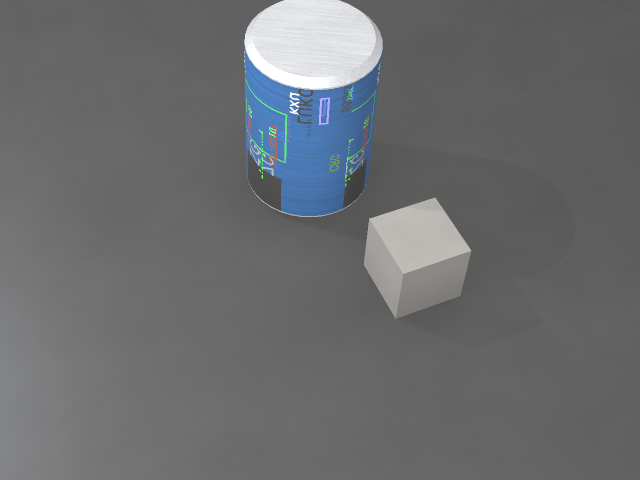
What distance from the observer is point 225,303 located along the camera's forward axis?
23.22 inches

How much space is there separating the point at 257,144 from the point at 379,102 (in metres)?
0.13

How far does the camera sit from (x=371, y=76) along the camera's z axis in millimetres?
563

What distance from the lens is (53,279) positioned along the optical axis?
59.5 centimetres

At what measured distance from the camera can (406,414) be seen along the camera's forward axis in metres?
0.55

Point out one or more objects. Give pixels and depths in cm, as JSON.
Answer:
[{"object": "block", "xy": [416, 257], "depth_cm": 56.4}]

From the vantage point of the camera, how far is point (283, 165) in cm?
59.6

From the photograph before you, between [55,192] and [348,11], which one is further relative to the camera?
[55,192]

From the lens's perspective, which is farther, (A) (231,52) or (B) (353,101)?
(A) (231,52)

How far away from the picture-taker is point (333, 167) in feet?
1.96

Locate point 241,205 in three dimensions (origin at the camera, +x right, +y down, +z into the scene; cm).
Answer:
(-4.7, -2.1, 63.5)

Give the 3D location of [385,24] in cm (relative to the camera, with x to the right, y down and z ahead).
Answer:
(4.6, -15.1, 74.6)

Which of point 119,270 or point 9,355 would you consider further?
point 119,270

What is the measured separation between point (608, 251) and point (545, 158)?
0.08 meters

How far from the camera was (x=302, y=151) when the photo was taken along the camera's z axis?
584 millimetres

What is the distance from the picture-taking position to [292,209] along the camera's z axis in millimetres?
623

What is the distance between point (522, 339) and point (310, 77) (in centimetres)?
18.3

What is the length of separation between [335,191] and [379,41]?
92 mm
